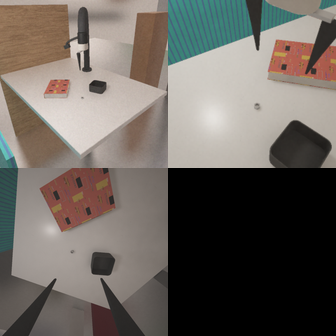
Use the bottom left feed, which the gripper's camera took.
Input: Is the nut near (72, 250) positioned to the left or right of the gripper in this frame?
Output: left
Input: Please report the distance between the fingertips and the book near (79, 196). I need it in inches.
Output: around 10.1 in
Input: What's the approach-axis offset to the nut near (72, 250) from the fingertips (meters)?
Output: around 0.184 m
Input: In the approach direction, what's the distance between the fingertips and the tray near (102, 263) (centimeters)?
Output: around 18.5 cm
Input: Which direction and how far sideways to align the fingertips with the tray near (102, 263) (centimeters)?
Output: right 11.6 cm
